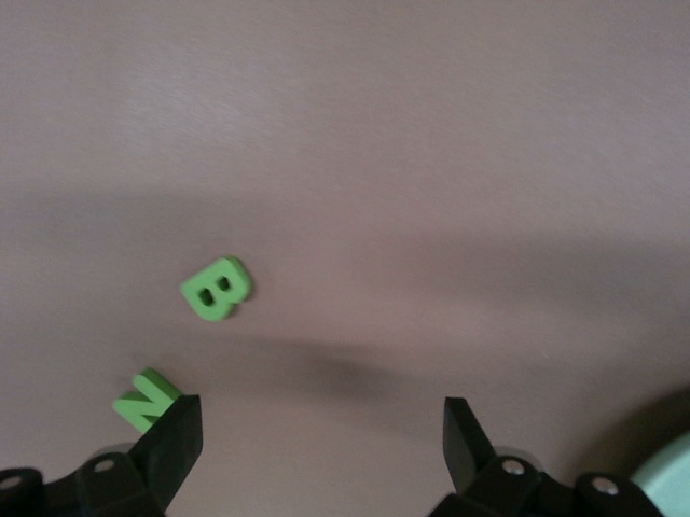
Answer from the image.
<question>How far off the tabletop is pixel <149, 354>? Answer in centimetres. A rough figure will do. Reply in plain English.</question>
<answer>Measured up from the tabletop, pixel <149, 354> is at 0 centimeters.</answer>
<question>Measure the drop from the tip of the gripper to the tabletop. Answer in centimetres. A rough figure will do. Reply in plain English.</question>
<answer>To bring its tips level with the tabletop, the hand must descend 5 centimeters.</answer>
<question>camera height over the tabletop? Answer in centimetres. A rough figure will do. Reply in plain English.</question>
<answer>The camera is 20 centimeters above the tabletop.</answer>
